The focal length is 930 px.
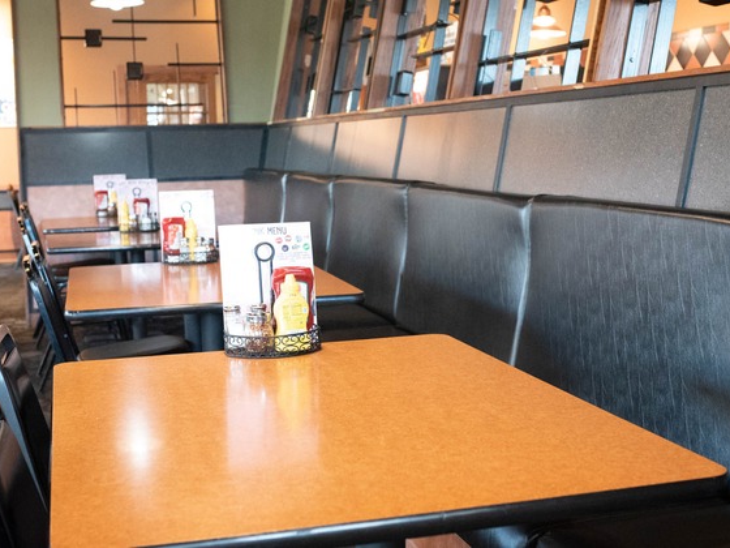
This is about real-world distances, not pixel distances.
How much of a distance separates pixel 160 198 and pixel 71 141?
4.60 metres

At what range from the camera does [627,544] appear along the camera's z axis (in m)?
1.63

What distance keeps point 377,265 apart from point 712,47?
3.22 m

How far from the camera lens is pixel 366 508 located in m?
1.18

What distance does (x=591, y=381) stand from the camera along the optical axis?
2.42 m

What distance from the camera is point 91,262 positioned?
634 cm

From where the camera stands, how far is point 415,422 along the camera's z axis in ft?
5.03

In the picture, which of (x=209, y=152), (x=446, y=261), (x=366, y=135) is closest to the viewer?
(x=446, y=261)

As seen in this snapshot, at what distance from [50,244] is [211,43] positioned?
18.3 ft

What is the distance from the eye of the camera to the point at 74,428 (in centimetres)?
153

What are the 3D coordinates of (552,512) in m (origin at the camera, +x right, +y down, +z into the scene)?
(0.25, 0.31, 1.23)

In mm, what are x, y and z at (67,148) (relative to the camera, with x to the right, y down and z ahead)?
(-2549, -1077, 7957)

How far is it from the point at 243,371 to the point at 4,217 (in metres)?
10.1

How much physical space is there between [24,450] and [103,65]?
8628 mm

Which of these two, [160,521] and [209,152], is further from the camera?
[209,152]

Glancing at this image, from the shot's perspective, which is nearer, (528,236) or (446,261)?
(528,236)

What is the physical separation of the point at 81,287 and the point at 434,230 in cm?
132

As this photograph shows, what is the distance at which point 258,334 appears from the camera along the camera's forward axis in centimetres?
201

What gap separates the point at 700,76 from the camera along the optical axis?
269 centimetres

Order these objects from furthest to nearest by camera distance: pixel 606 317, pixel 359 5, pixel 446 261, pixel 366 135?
1. pixel 359 5
2. pixel 366 135
3. pixel 446 261
4. pixel 606 317

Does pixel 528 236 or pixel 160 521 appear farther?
pixel 528 236

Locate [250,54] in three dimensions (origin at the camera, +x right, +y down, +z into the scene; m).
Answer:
(-1.06, -2.04, 8.61)

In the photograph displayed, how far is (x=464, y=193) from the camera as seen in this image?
3.33 metres
